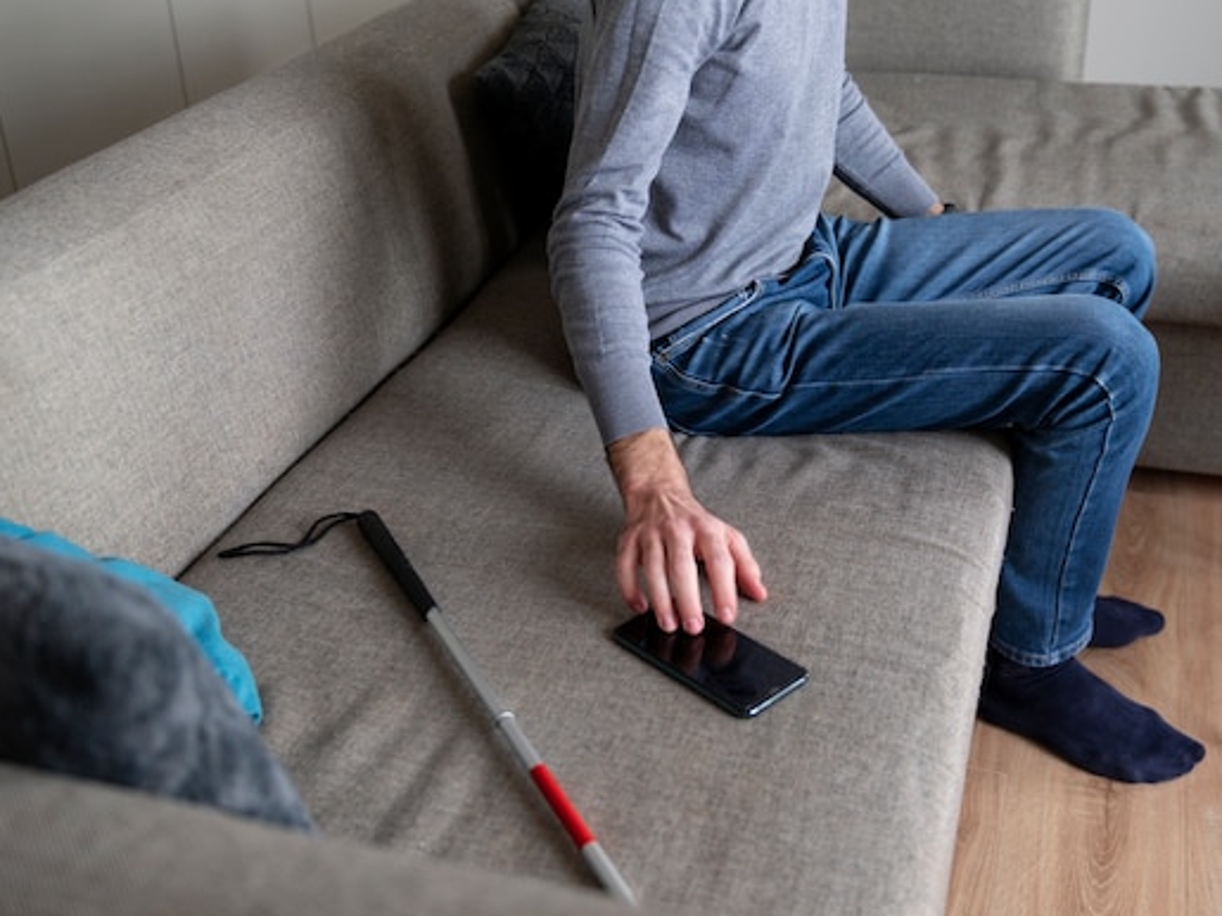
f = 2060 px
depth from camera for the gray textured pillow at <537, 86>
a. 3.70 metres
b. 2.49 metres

b

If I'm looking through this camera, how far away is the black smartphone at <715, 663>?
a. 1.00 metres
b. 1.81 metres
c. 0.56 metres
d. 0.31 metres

b

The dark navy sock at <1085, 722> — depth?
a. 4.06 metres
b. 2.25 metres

b

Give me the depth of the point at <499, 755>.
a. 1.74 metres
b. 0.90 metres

a

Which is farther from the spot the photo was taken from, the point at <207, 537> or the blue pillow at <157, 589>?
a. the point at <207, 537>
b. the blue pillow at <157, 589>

a

